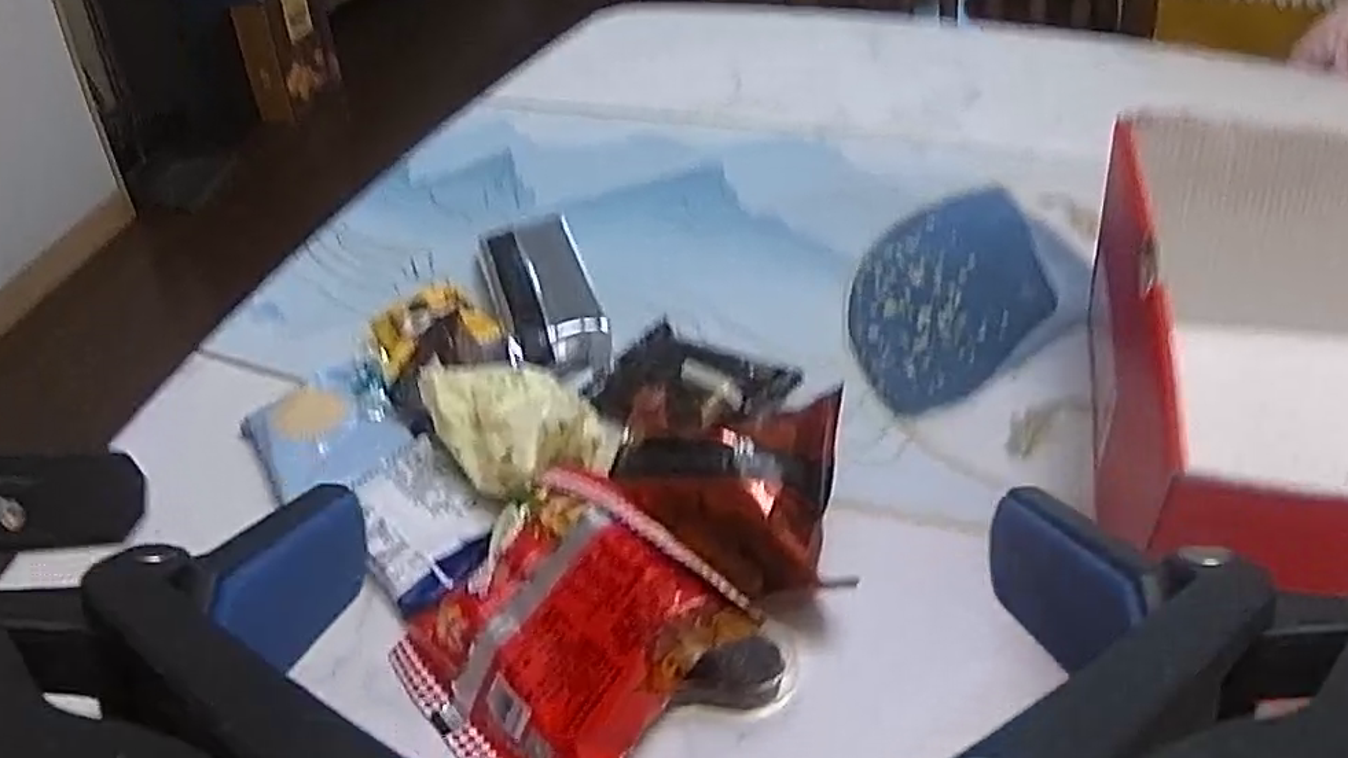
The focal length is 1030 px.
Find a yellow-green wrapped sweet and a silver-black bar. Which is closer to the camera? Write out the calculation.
Yellow-green wrapped sweet: at (507, 422), depth: about 36.9 cm
Silver-black bar: at (548, 284), depth: about 49.2 cm
Depths: 36.9 < 49.2
Closer to the camera: yellow-green wrapped sweet
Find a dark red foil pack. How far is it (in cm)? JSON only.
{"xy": [734, 477], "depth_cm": 33.8}
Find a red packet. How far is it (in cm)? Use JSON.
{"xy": [569, 641], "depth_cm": 30.7}
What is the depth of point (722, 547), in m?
0.340
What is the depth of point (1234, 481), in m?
0.239
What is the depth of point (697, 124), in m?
0.657
